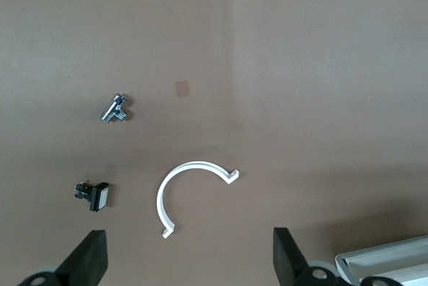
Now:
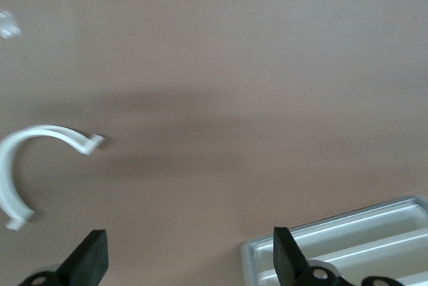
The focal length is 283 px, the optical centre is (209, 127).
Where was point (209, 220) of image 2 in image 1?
[310, 239]
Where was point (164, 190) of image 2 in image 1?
[279, 214]
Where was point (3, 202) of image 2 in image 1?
[164, 216]
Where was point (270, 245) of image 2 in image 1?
[359, 261]
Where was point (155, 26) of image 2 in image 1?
[289, 96]
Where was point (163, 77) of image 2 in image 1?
[290, 131]
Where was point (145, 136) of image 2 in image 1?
[271, 173]
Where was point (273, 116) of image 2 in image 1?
[367, 163]
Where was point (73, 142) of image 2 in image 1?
[222, 175]
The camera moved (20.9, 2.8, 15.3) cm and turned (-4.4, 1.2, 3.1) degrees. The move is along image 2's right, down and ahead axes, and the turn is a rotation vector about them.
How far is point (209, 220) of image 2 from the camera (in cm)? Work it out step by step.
Match in image 1: (310, 239)
Lens distortion: small
With the camera's turn undone = (310, 239) rotated by (4.4, -1.2, -3.1) degrees = (306, 209)
Parallax in x = 306 - 209 = 97 px
Pixels from centre = 306 - 209 = 97 px
Depth = (focal length * move right - pixels from centre * move ahead) / parallax = (283 * 20.9 - 97 * 15.3) / 97 = (5914.7 - 1484.1) / 97 = 4430.6 / 97 = 45.7 cm
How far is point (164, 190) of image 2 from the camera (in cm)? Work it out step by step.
Match in image 1: (279, 214)
Lens distortion: small
With the camera's turn undone = (279, 214) rotated by (4.4, -1.2, -3.1) degrees = (275, 187)
Parallax in x = 275 - 164 = 111 px
Pixels from centre = 275 - 209 = 66 px
Depth = (focal length * move right - pixels from centre * move ahead) / parallax = (283 * 20.9 - 66 * 15.3) / 111 = (5914.7 - 1009.8) / 111 = 4904.9 / 111 = 44.2 cm
